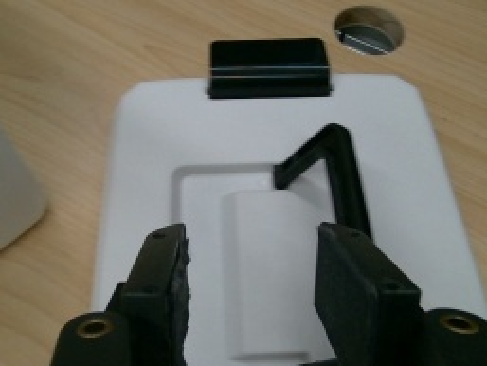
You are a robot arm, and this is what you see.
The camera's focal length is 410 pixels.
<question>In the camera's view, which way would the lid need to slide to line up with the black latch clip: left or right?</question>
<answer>Left</answer>
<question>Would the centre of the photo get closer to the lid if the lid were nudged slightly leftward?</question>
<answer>Yes</answer>
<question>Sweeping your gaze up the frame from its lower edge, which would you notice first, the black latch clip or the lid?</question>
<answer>The lid</answer>
